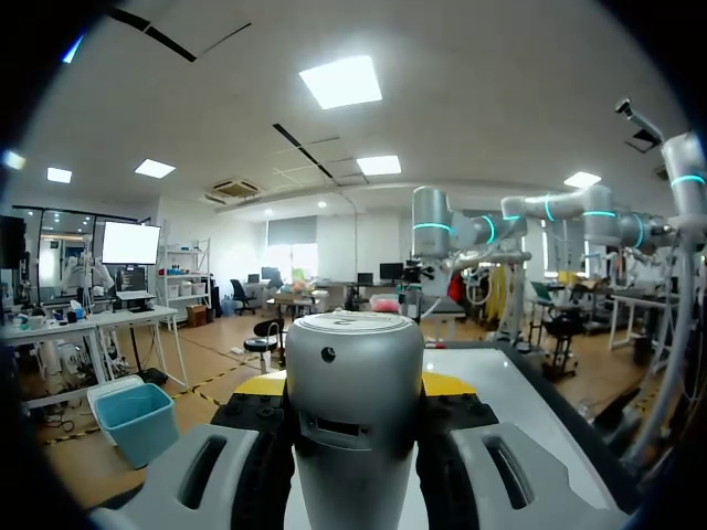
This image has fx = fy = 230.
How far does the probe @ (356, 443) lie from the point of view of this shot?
About 2.6 inches.
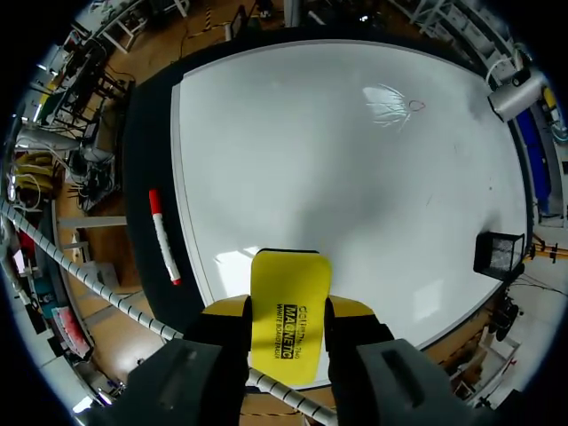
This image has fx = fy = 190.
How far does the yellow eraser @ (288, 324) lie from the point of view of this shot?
About 3.8 inches.
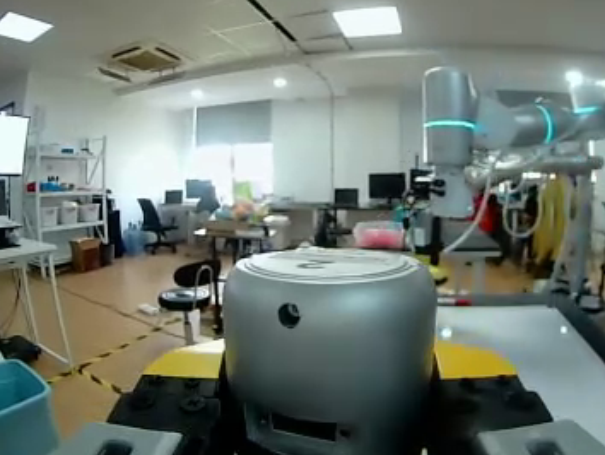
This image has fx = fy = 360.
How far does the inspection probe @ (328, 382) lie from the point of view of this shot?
About 2.8 inches.
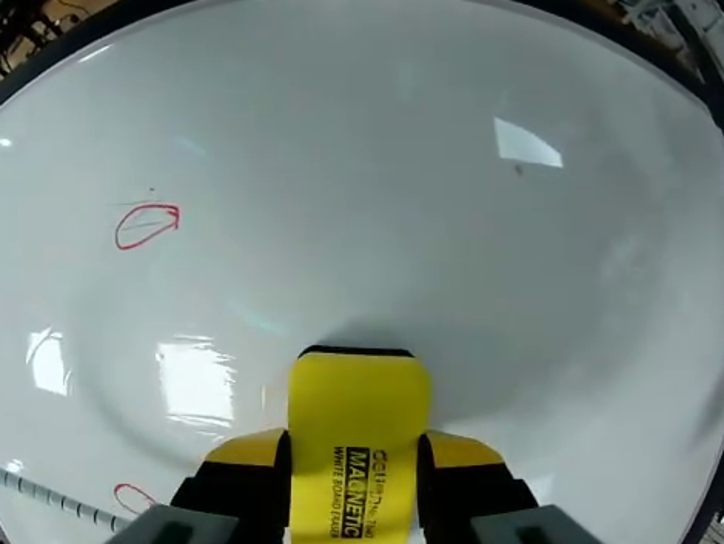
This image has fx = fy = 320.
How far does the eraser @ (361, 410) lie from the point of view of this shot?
About 3.7 inches.
